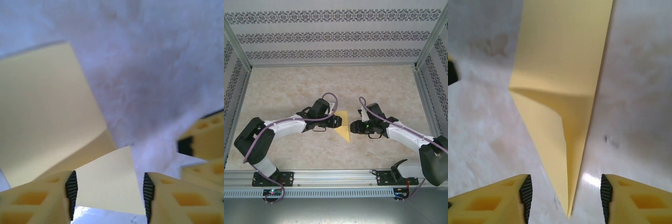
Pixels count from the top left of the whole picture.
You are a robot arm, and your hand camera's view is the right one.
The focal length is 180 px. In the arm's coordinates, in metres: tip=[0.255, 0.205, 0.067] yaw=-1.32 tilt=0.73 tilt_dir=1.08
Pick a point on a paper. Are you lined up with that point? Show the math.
Paper: at (561, 56)
Spot straight below the gripper: (607, 160)
Gap right in the image ≈ -0.041 m
Gap up in the image ≈ 0.087 m
Image right, in the arm's axes = (cos(yaw), sin(yaw)) = (cos(-1.32), sin(-1.32)) = (0.248, -0.969)
Image up, in the arm's axes = (-sin(yaw), cos(yaw)) = (0.969, 0.248)
Move = gap right × image right + gap up × image up = -0.041 × (0.248, -0.969) + 0.087 × (0.969, 0.248) = (0.074, 0.061) m
Target = tip + move = (0.255, 0.205) + (0.074, 0.061) = (0.329, 0.266) m
Distance to move = √(0.074² + 0.061²) = 0.096 m
Lined up (within 0.02 m)? 0.096 ≥ 0.02, so no
